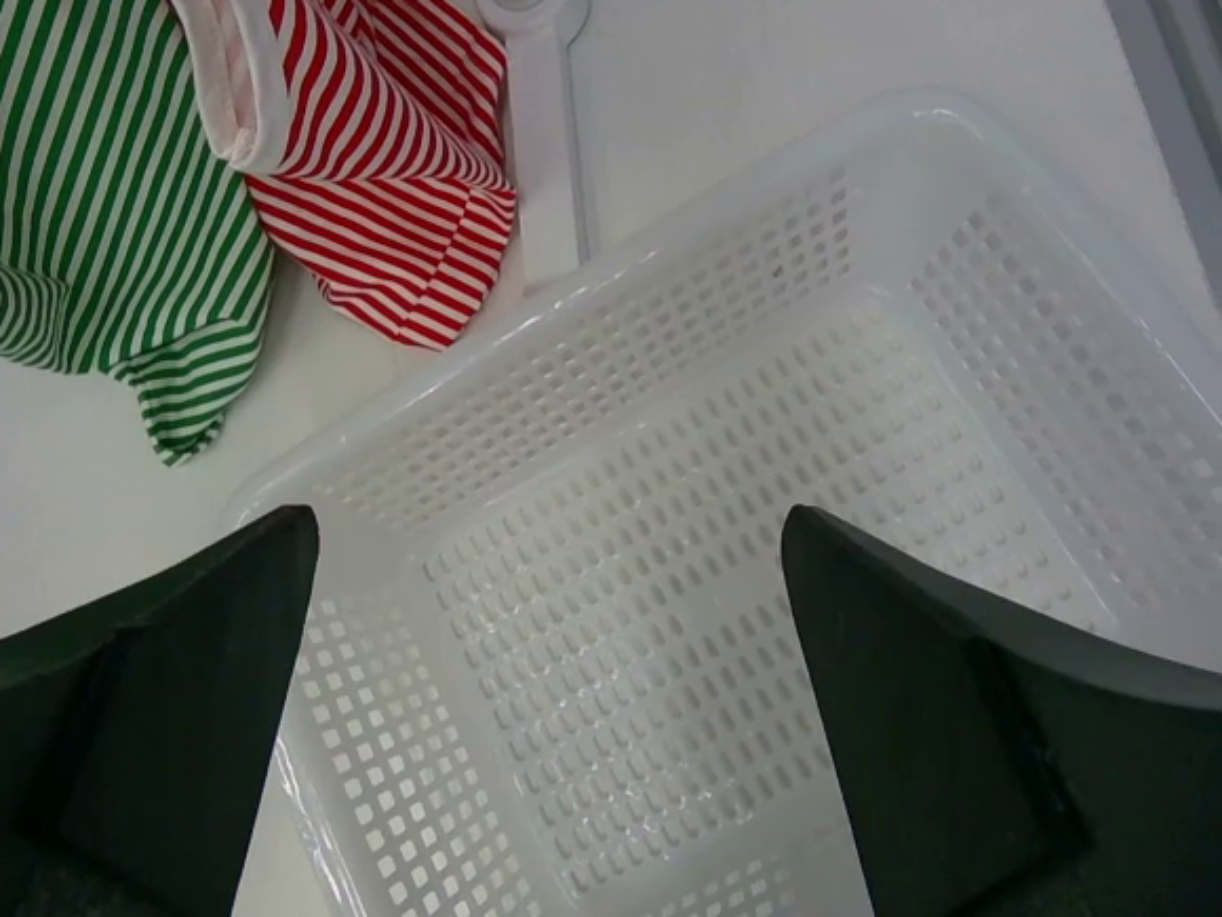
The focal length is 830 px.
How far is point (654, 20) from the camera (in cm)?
44.0
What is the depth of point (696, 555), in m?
0.385
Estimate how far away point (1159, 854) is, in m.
0.060
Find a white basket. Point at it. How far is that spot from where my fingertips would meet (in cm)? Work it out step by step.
Where the fingertips would meet: pixel (546, 528), depth: about 14.9 cm
White basket: pixel (550, 715), depth: about 38.9 cm
Ahead = object depth - fingertip depth = 38.9 - 14.9 = 24.0 cm
Right of the fingertips: about -0.1 cm
Down from the fingertips: about 12.0 cm
Straight-line distance = sqrt(ahead^2 + right^2 + down^2) = sqrt(24.0^2 + (-0.1)^2 + 12.0^2) = 26.8 cm
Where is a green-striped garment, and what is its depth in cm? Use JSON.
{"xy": [64, 226], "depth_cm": 38.0}
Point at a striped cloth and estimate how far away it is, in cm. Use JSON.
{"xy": [352, 89], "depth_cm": 27.8}
